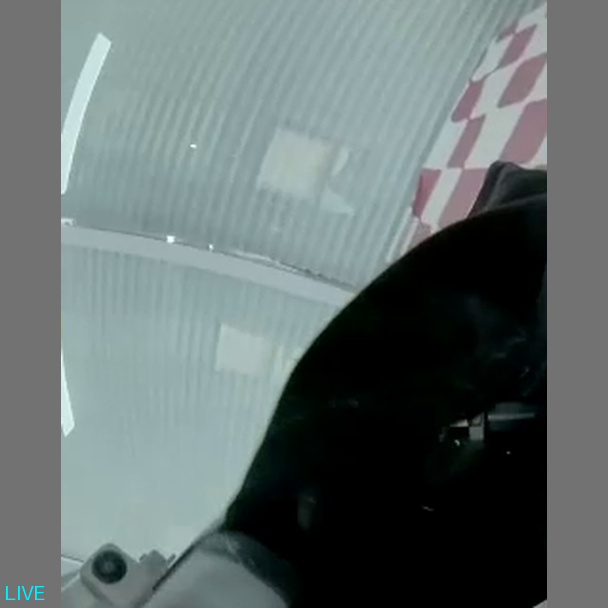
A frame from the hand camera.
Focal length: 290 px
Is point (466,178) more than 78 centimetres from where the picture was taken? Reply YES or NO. NO.
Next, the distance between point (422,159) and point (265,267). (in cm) Point (265,267) lies at a distance from point (422,159) of about 32 centimetres.
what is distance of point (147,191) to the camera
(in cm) Along the camera's viewing axis, point (147,191) is 49 centimetres out.
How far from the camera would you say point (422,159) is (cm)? The estimated depth of point (422,159) from the camera is 48 centimetres.
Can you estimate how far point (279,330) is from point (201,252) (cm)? A straight line from point (201,252) to point (279,330) would be 19 centimetres long.
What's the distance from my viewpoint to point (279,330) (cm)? The depth of point (279,330) is 54 centimetres.
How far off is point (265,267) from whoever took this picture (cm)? Point (265,267) lies at roughly 51 centimetres from the camera.
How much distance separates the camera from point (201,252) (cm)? Seen from the camera, point (201,252) lies at a depth of 50 centimetres.
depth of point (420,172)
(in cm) The scene depth at point (420,172) is 49 centimetres.
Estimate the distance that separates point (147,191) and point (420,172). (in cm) The vector from point (147,191) to point (420,172) has a length of 45 centimetres.
